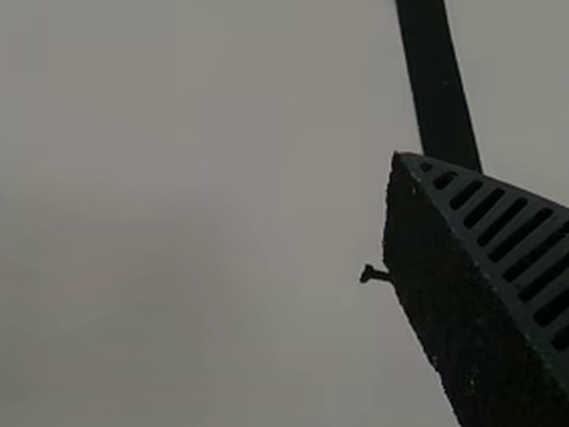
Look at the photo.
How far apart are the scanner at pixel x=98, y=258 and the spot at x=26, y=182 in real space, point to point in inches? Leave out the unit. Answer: scanner not visible
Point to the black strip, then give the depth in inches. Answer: x=426, y=8, 15.9 inches
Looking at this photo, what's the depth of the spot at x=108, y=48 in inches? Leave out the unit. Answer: 14.4
